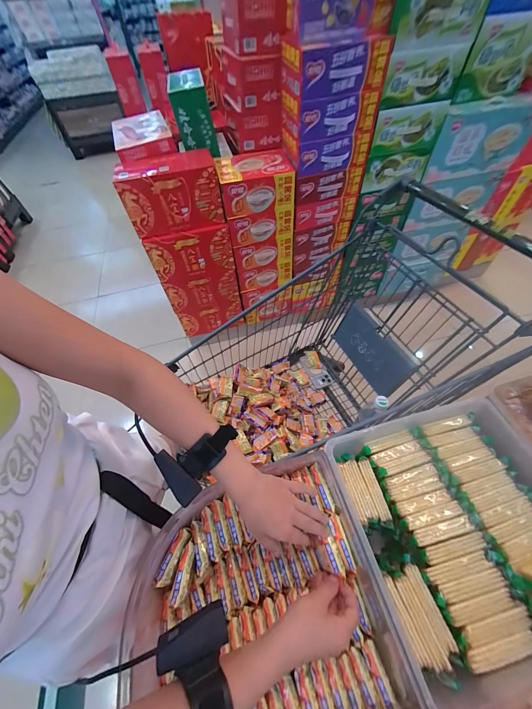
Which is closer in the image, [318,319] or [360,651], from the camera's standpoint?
[360,651]

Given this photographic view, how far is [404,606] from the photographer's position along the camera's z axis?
0.330 metres

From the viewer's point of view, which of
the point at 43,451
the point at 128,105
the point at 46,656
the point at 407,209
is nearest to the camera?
the point at 43,451

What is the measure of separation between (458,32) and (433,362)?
3.093 ft

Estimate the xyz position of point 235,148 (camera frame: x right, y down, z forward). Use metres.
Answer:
(-0.130, -0.881, 1.116)

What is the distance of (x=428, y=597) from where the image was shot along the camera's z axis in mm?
336

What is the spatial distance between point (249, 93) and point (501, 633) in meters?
1.418

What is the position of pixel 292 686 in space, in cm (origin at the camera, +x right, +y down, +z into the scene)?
(3.4, 42.0, 33.0)

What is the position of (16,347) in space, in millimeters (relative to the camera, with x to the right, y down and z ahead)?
(-197, -6, 205)

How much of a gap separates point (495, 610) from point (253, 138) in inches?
55.32

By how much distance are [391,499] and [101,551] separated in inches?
15.56

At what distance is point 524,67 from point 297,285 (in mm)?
1084

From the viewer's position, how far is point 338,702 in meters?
0.321

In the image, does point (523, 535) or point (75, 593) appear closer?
point (75, 593)

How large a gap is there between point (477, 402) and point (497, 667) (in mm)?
332

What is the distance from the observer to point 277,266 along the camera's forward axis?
1276 millimetres

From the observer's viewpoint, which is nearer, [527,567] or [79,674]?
[79,674]

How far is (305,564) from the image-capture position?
40.0cm

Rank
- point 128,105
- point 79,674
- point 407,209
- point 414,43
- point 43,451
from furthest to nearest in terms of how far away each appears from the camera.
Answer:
point 128,105, point 407,209, point 414,43, point 79,674, point 43,451

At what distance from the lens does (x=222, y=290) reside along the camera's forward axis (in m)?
1.300

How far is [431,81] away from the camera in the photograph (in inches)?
32.16

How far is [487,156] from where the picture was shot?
1.060 m

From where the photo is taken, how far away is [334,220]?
115.3 cm
